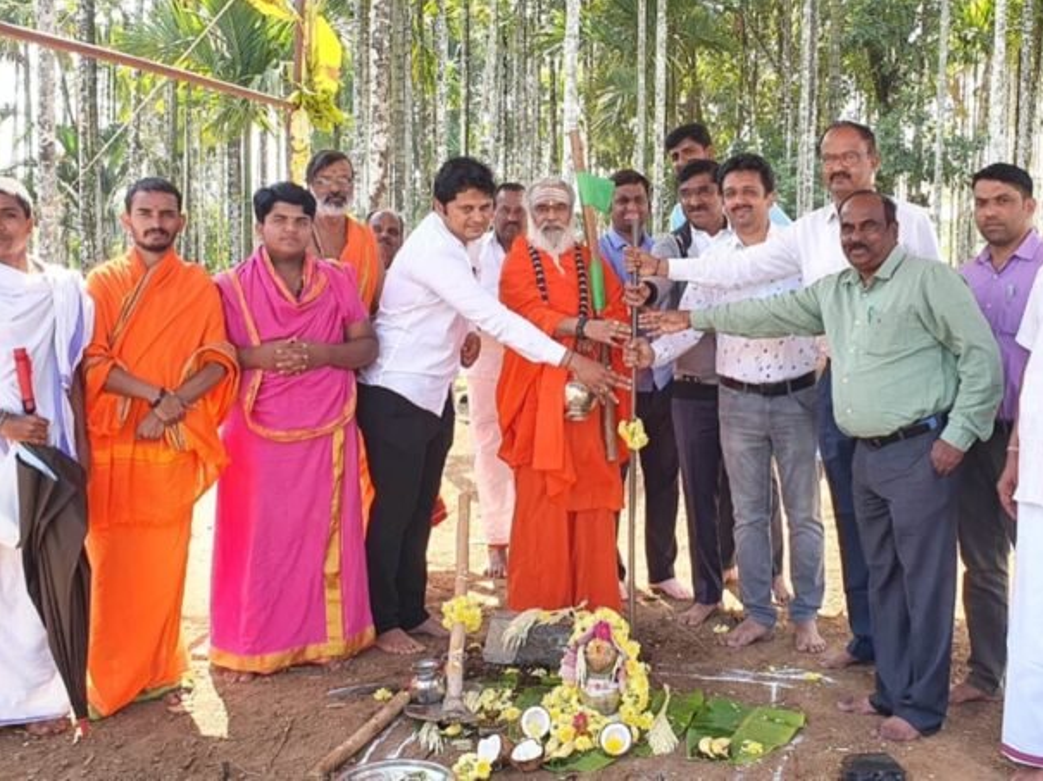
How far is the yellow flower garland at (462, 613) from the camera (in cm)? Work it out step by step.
Edges: (441, 612), (484, 612)
Real span ≈ 17.0 cm
Span in pixels = 484 - 441 = 43 px
Focal length ≈ 990 px
Distance = focal length · real span / span in pixels = 990 · 17.0 / 43 = 391.4 cm
